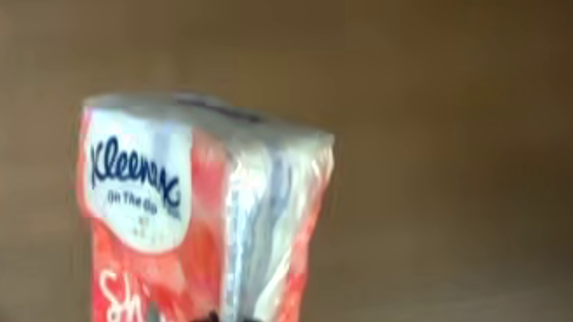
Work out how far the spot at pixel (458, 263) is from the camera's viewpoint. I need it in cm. 37.6 cm.
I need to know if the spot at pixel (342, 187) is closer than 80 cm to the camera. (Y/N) Y.
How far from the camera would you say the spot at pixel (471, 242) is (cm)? 37.7 cm.
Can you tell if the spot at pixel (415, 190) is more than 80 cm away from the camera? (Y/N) N.
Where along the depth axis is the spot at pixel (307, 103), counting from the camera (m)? 0.360 m.
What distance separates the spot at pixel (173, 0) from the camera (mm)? 346 mm.
